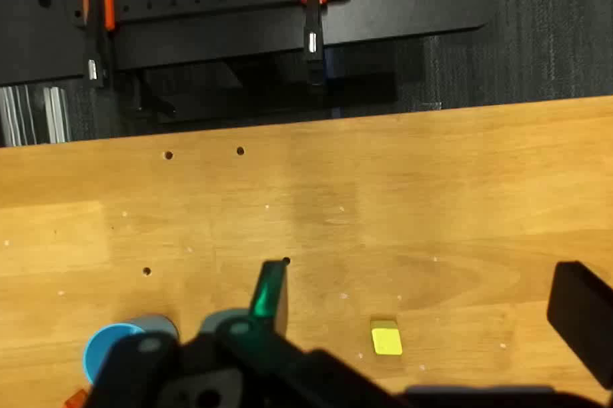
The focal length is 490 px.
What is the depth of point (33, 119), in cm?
128.3
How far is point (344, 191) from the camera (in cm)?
54.5
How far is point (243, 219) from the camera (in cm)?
55.0
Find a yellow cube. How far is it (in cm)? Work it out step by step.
Position in the image: (385, 327)
Edge pixels: (383, 318), (389, 354)
Apparent size = √((389 - 383)² + (354 - 318)²) = 36 px
Physical size ≈ 4.0 cm
Distance = focal length × physical size / apparent size = 490 × 4.0 / 36 = 54.4 cm
